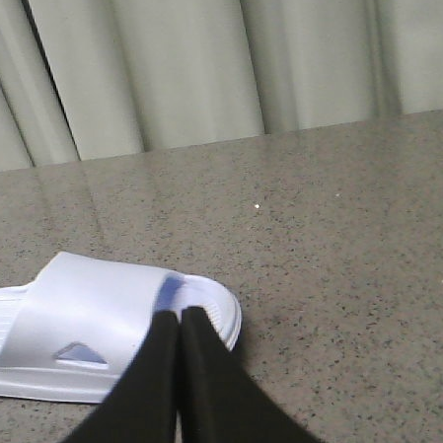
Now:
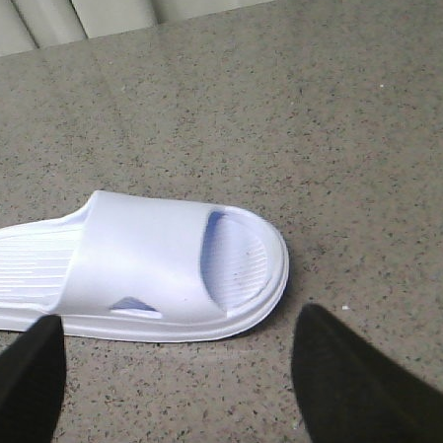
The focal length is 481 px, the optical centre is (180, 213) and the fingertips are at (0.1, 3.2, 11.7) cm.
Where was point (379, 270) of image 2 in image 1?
[332, 338]
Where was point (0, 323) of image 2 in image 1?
out of view
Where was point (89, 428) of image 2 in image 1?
out of view
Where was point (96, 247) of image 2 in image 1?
[48, 296]
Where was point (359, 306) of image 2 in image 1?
[311, 369]
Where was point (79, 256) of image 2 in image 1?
[28, 303]
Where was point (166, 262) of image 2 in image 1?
[117, 310]
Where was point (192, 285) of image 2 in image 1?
[142, 331]
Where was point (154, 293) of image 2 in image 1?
[102, 339]
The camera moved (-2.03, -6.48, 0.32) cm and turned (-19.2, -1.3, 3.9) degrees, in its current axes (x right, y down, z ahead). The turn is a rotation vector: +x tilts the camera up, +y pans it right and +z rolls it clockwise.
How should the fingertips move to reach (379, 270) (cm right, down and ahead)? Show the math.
Same point in image 1: (332, 338)
Lens distortion: small
With the camera's turn undone = (332, 338) rotated by (19.2, 1.3, -3.9) degrees = (343, 164)
Parallax in y = 164 − 270 = -106 px
Pixels from centre = 164 − 213 = -49 px
Depth = (focal length × move down − pixels from centre × move ahead) / parallax = (481 × (-6.48) − (-49) × 0.32) / (-106) = (-3116.88 − (-15.68)) / (-106) = -3101.2 / (-106) = 29.3 cm
Right of the camera = (x − centre x) × depth / focal length = (379 − 180) × 29.3 / 481 = 12.1 cm
Down from the camera = (y − centre y) × depth / focal length = (270 − 213) × 29.3 / 481 = 3.5 cm
From the fingertips = (right, down, depth) − fingertips = (12.1, 3.5, 29.3) − (0.1, 3.2, 11.7) = (12.0, 0.3, 17.6) cm
Between the fingers? no
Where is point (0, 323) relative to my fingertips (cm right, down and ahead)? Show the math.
Same point in image 1: out of view, so can't triangulate
Depth by eye ≈ 32.1 cm
Right of the camera ≈ -11.9 cm
Down from the camera ≈ 7.2 cm
From the fingertips = (right, down, depth) − fingertips = (-11.9, 7.2, 32.1) − (0.1, 3.2, 11.7) = (-12.0, 4.0, 20.4) cm
Between the fingers? no
